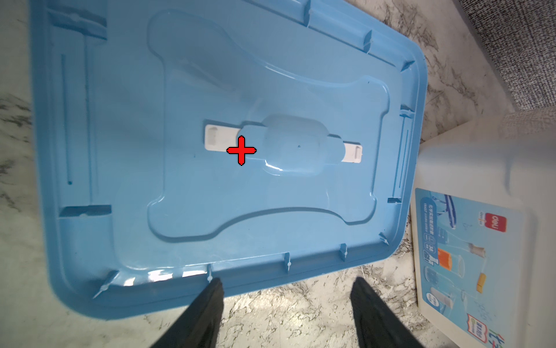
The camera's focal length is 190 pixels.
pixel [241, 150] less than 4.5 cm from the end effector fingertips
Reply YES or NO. NO.
